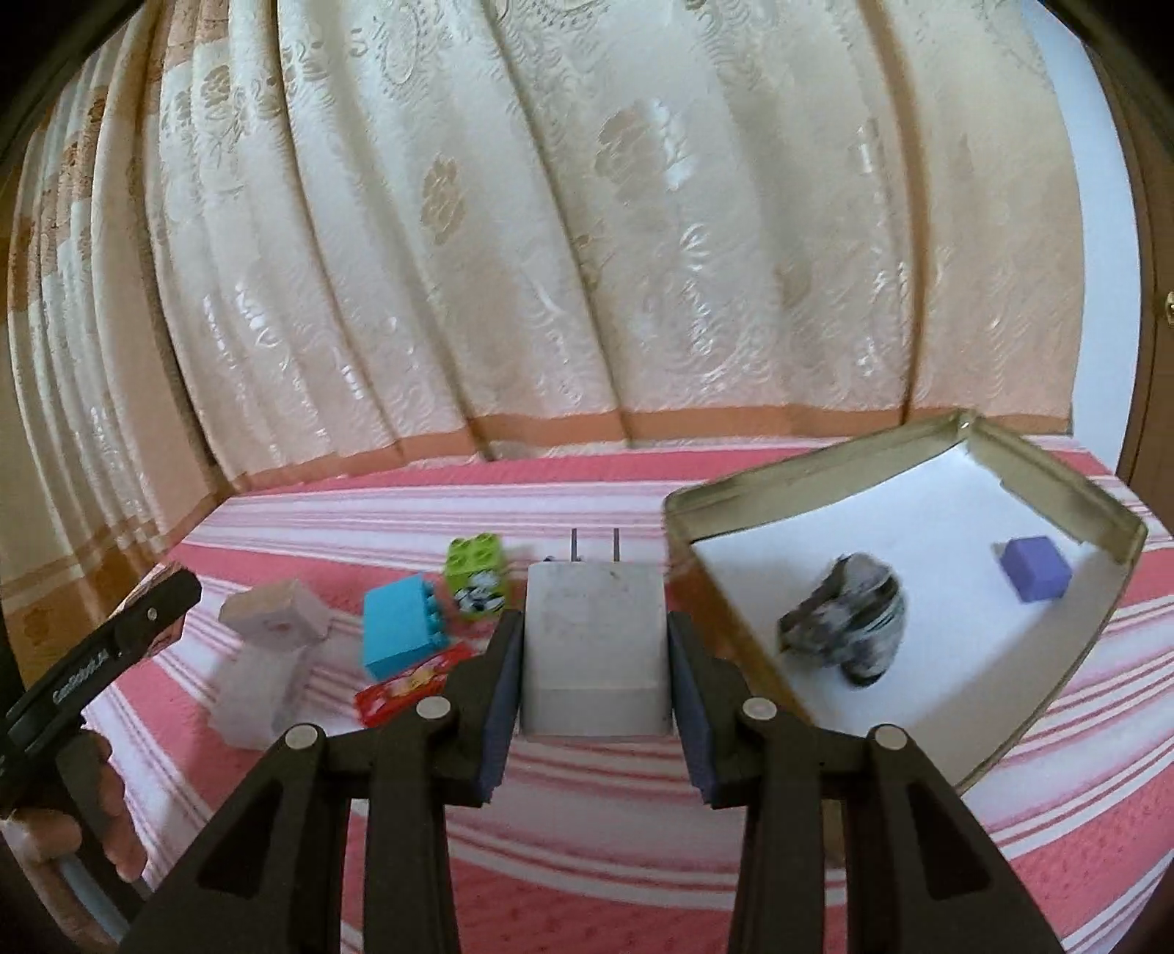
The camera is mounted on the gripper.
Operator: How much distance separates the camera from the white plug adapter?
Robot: 10.4 centimetres
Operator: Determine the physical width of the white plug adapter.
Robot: 3.4 centimetres
